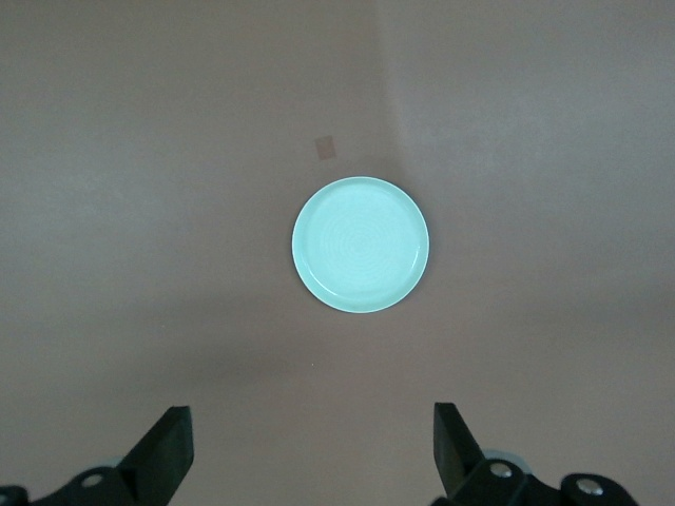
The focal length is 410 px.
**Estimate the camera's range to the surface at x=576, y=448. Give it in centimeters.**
59.3 centimeters

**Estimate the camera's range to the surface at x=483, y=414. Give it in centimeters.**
59.1 centimeters

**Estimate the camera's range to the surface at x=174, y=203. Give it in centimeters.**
56.8 centimeters

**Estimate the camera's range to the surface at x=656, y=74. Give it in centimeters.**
52.9 centimeters

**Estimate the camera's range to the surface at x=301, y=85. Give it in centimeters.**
54.4 centimeters

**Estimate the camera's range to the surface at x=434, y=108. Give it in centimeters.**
54.2 centimeters

